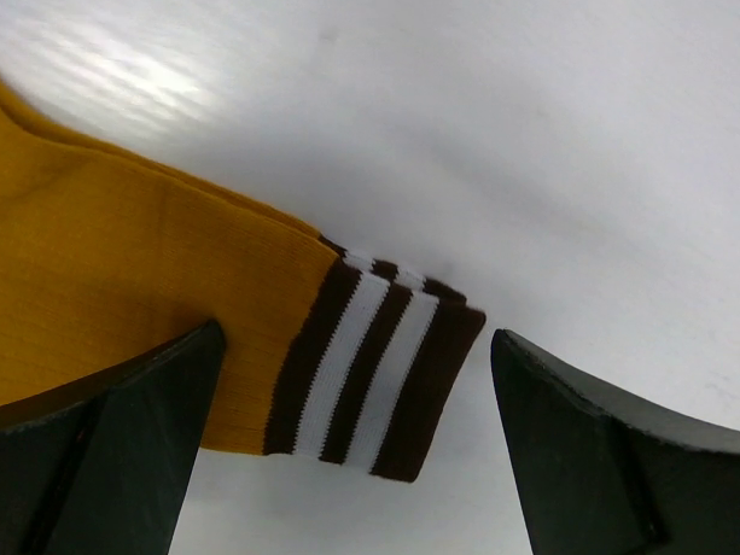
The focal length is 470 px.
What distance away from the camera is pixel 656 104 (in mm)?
178

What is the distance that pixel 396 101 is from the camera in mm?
150

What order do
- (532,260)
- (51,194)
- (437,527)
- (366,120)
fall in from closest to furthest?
(51,194) < (366,120) < (532,260) < (437,527)

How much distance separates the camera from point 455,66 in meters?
0.15

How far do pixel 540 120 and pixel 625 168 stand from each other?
4.4 cm

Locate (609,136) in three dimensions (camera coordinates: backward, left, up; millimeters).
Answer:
(-175, -90, 53)

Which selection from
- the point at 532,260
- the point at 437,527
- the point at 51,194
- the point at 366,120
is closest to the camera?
the point at 51,194

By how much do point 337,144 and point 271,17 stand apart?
4.0 cm

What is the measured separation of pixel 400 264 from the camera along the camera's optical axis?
0.16 m

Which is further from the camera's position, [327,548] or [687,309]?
[687,309]

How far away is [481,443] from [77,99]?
0.604 ft

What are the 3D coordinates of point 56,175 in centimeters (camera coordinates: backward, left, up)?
(-12.4, 8.2, 2.7)

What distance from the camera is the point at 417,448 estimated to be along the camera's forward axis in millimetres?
183

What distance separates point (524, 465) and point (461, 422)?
74 millimetres

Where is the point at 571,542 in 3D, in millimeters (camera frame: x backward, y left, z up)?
(-89, -39, -51)

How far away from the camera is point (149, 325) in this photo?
0.455 feet

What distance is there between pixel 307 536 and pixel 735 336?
218 millimetres

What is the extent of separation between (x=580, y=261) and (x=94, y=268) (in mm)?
169

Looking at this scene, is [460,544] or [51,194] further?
[460,544]

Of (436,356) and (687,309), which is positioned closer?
(436,356)

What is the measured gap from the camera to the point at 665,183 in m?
0.19

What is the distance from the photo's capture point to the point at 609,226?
0.610ft

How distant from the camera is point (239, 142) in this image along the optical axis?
140 millimetres
